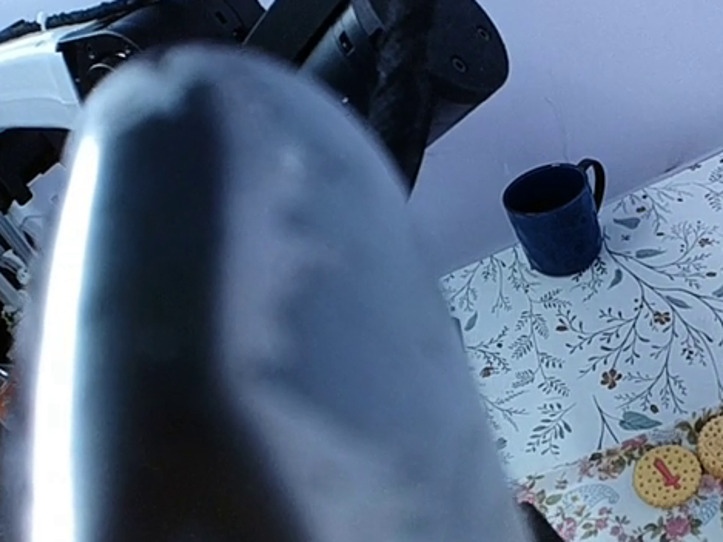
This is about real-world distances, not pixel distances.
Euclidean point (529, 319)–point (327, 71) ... 39 centimetres
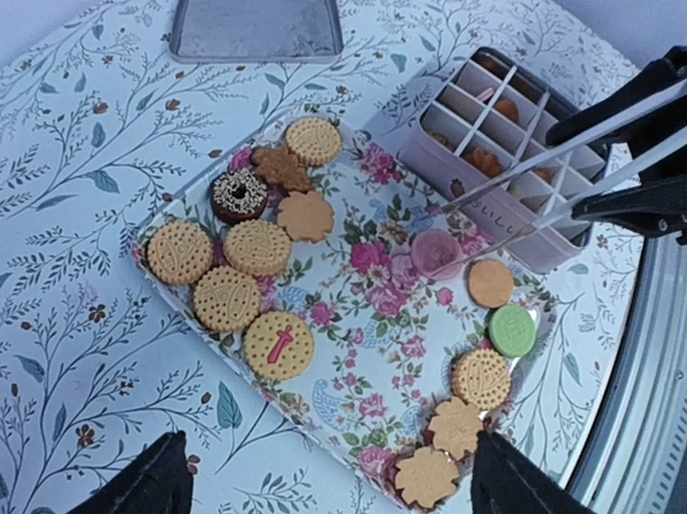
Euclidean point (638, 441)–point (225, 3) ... 65 centimetres
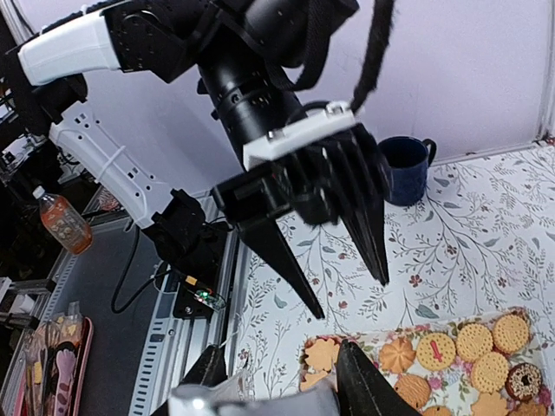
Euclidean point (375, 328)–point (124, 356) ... 39 centimetres
